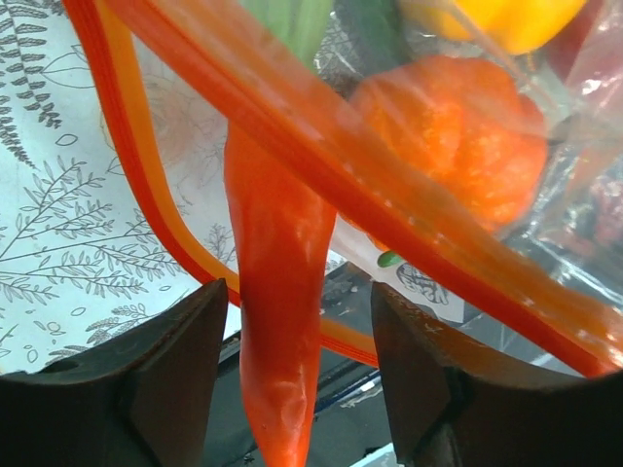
**Question:** Suppose someone pokes the pepper at (521, 23) so it slides left in the picture; does it go away from the centre or toward the centre of the frame?
**Answer:** toward the centre

**Question:** When the gripper slides sideways to push the pepper at (521, 23), which side of the gripper trails, left or right, from the camera's view?
**Answer:** left

